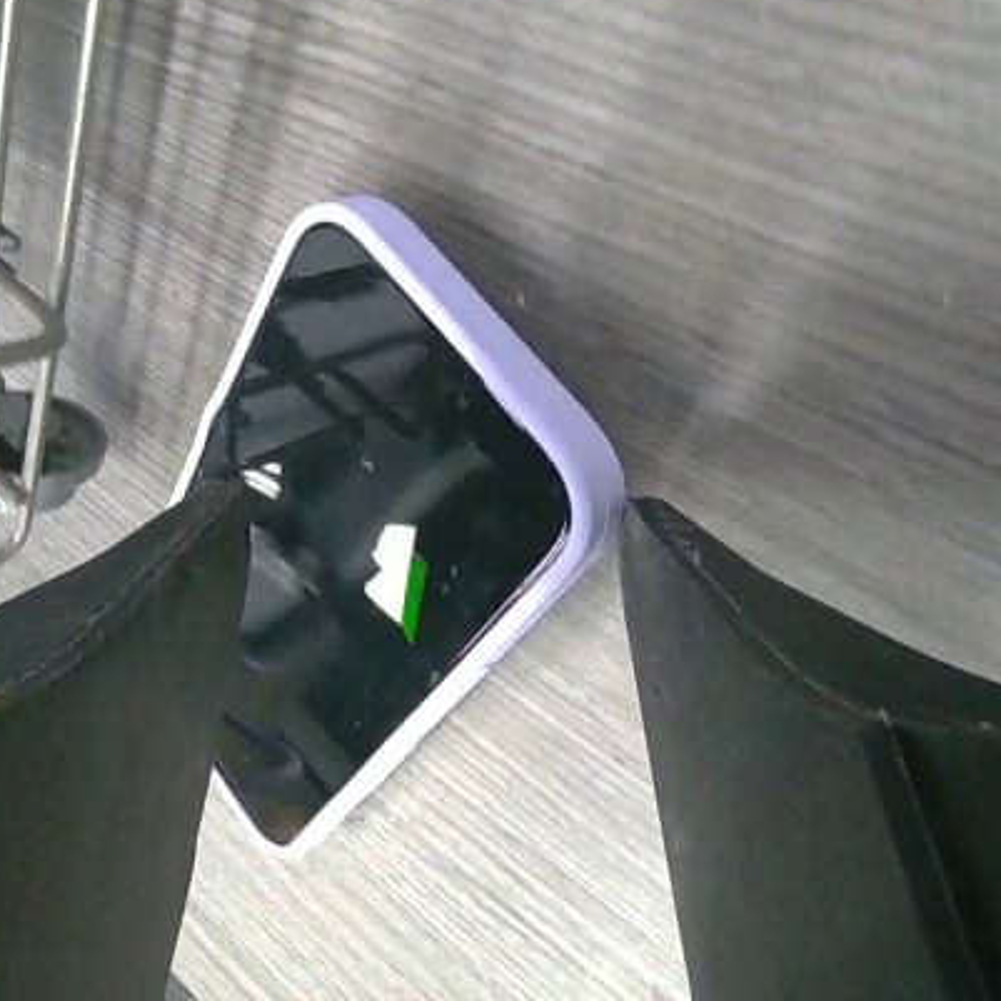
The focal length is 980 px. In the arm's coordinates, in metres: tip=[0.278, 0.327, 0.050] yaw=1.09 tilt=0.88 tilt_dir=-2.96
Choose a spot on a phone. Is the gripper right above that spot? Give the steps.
Phone: pixel (435, 488)
Going straight down, the gripper lands at: (491, 491)
Error right in the image ≈ -0.012 m
Error up in the image ≈ -0.002 m
Image right, in the arm's axes = (cos(yaw), sin(yaw)) = (cos(1.09), sin(1.09)) = (0.462, 0.887)
Image up, in the arm's axes = (-sin(yaw), cos(yaw)) = (-0.887, 0.462)
Move = error right × image right + error up × image up = -0.012 × (0.462, 0.887) + (-0.002) × (-0.887, 0.462) = (-0.004, -0.012) m
Target = tip + move = (0.278, 0.327) + (-0.004, -0.012) = (0.274, 0.315) m
Distance to move = √((-0.004)² + (-0.012)²) = 0.013 m
Lined up (within 0.02 m)? 0.013 < 0.02, so yes
